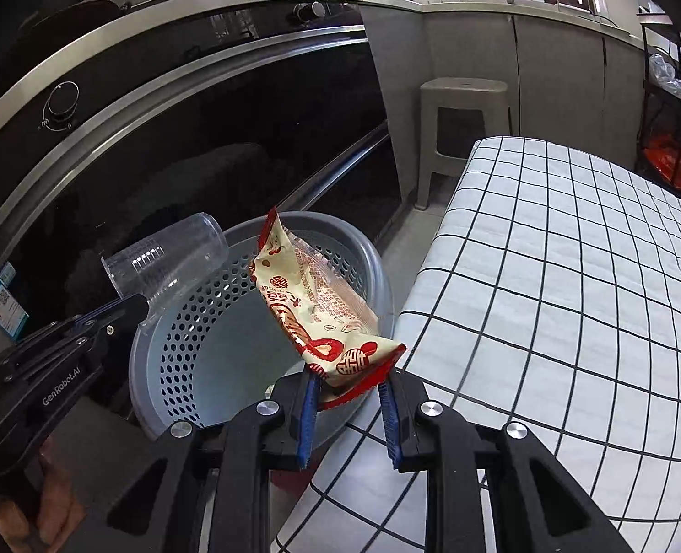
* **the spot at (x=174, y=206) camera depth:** 0.330 metres
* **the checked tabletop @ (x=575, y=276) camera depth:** 0.179 metres
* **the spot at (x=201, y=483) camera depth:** 0.054 metres
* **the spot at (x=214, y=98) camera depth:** 0.315 metres
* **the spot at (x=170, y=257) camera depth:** 0.173 metres
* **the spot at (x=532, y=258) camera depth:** 0.205 metres
